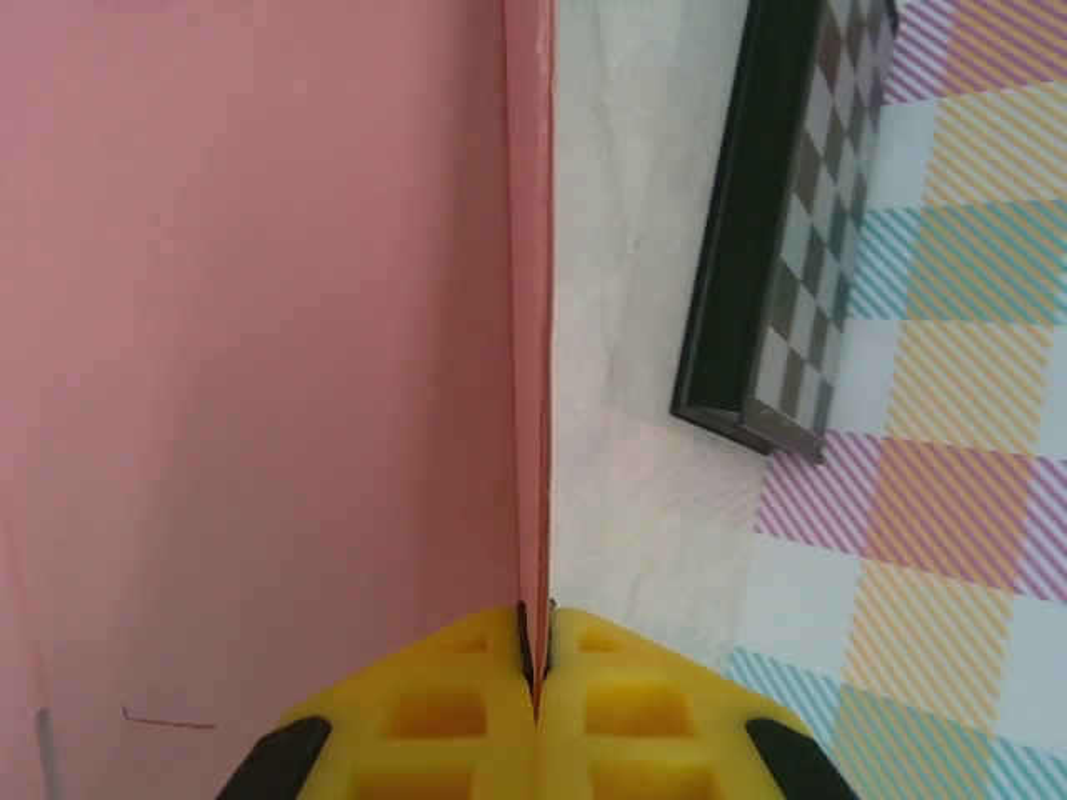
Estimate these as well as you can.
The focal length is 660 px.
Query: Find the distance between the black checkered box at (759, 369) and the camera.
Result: 35.8 centimeters
